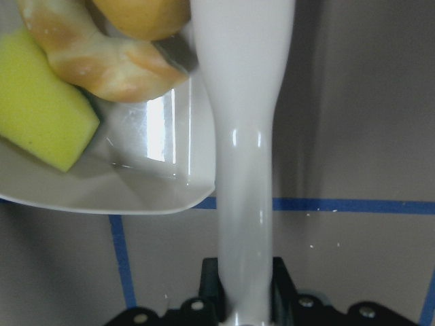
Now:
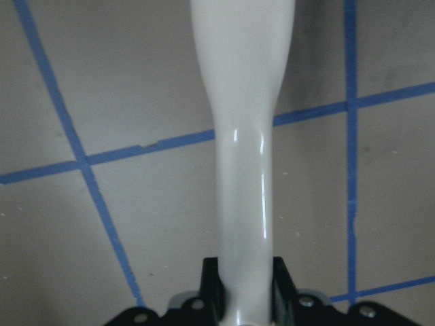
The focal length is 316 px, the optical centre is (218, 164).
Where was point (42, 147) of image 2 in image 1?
[421, 177]
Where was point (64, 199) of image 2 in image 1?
[402, 246]
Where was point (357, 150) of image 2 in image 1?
out of view
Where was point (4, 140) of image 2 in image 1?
[378, 157]
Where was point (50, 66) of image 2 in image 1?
out of view
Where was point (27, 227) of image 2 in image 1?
[330, 268]
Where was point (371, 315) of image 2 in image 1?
on the gripper
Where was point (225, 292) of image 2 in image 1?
moved
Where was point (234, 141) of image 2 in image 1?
moved
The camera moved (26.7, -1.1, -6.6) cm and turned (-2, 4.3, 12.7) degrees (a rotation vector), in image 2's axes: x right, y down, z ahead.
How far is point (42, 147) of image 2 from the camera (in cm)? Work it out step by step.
Match in image 1: (421, 177)
Lens distortion: small
Without the rotation = (421, 177) rotated by (2, -4.3, -12.7) degrees = (386, 125)
Shift in x = 386 - 42 = 344 px
Pixels from centre = 386 - 218 = 168 px
Depth = (focal length * move right - pixels from centre * move ahead) / shift = (316 * 26.7 - 168 * (-6.6)) / 344 = (8437.2 - (-1108.8)) / 344 = 9546 / 344 = 27.8 cm
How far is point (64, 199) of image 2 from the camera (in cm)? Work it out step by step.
Match in image 1: (402, 246)
Lens distortion: small
Without the rotation = (402, 246) rotated by (2, -4.3, -12.7) degrees = (382, 194)
Shift in x = 382 - 64 = 318 px
Pixels from centre = 382 - 218 = 164 px
Depth = (focal length * move right - pixels from centre * move ahead) / shift = (316 * 26.7 - 164 * (-6.6)) / 318 = (8437.2 - (-1082.4)) / 318 = 9519.6 / 318 = 29.9 cm
